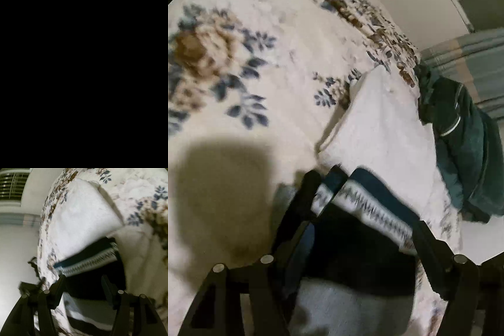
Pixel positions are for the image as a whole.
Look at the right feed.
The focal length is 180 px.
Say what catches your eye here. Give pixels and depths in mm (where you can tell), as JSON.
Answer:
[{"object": "floral bedspread", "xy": [215, 65]}, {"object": "dark teal garment", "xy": [464, 153], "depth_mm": 561}, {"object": "white folded cloth", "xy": [385, 129], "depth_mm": 299}, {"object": "small dark garment", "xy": [361, 241]}]

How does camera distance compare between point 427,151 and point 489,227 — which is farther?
point 489,227

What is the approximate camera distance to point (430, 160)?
37.1cm

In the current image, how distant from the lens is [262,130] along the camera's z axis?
197mm

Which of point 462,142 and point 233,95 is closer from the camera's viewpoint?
point 233,95

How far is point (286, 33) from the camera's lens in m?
0.24

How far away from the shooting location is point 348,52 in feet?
1.18

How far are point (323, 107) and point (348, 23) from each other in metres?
0.34

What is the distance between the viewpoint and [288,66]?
0.24m

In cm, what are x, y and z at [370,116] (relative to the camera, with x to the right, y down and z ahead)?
(5.5, -8.3, 27.7)

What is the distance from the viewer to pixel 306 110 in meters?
0.25

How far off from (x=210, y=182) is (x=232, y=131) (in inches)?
2.30

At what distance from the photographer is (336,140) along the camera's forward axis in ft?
0.79

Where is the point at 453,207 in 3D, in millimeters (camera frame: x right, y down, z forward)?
(544, 188, 697)

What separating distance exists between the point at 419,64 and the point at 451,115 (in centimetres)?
32.9

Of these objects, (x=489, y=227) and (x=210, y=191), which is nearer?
(x=210, y=191)

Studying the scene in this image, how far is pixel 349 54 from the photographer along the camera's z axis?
364 millimetres

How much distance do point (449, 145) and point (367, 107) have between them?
1.499 feet
